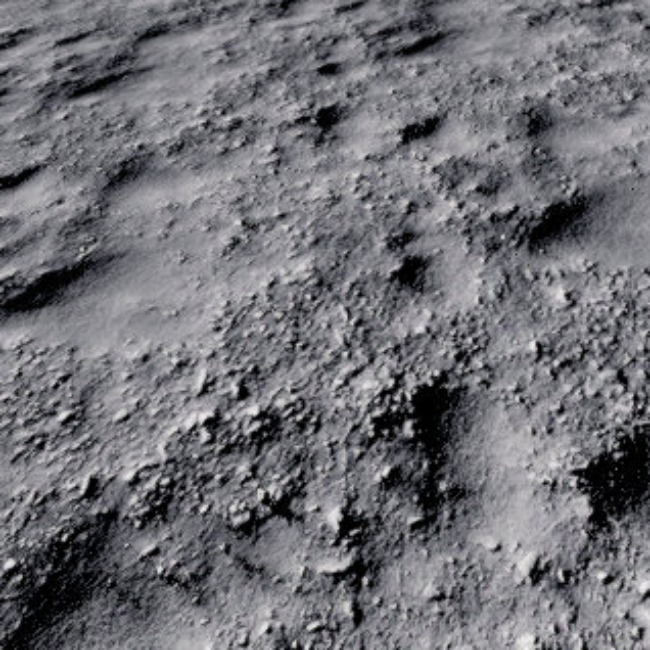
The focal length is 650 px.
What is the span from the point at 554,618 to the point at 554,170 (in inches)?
158

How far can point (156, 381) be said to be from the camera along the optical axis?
423 cm

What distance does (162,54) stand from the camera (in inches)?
339

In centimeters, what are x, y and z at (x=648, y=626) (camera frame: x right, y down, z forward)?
(145, 134, 305)

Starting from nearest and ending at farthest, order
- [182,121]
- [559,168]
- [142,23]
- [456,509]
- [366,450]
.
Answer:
1. [456,509]
2. [366,450]
3. [559,168]
4. [182,121]
5. [142,23]

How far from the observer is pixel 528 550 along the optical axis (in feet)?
10.9

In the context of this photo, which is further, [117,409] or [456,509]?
[117,409]

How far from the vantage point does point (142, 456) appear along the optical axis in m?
3.81

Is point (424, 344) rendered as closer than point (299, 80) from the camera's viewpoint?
Yes

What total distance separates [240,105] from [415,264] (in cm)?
346

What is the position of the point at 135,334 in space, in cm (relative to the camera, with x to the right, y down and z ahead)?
(-134, 6, 456)

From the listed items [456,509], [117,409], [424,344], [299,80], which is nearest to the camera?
[456,509]

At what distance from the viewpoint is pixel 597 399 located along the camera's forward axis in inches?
157

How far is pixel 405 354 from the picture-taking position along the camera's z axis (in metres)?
4.31

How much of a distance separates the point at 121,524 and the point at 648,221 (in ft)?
14.6

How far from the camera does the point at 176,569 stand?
131 inches

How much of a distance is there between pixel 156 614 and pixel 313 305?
228 cm

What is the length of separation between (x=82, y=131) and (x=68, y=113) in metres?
0.60

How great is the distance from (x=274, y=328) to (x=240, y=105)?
374 centimetres

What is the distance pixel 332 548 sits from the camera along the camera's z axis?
11.0ft

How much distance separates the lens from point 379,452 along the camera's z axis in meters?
3.77

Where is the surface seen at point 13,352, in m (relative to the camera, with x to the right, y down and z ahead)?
(-2.18, 0.19, 4.49)

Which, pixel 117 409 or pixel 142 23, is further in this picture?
pixel 142 23
